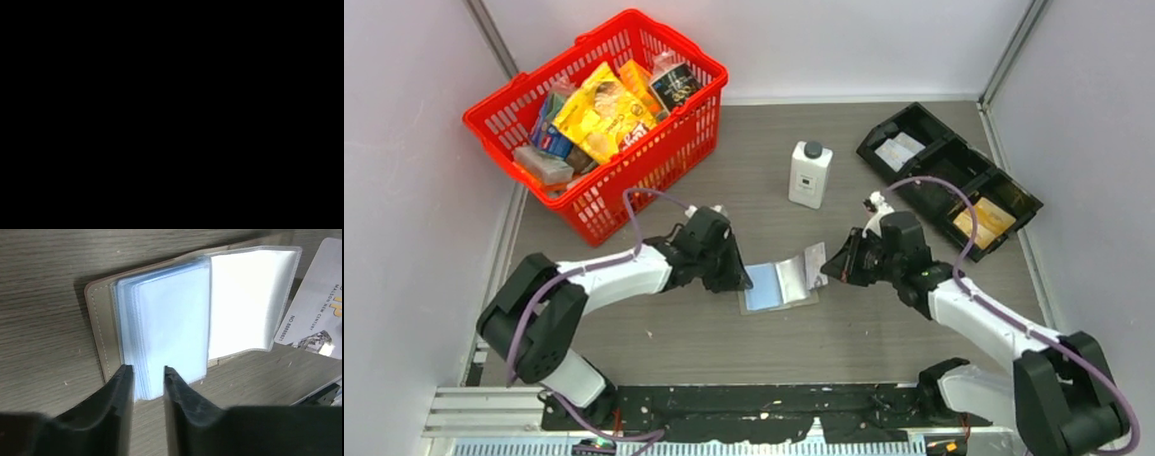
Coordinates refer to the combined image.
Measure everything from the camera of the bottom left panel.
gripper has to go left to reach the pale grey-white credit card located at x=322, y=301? no
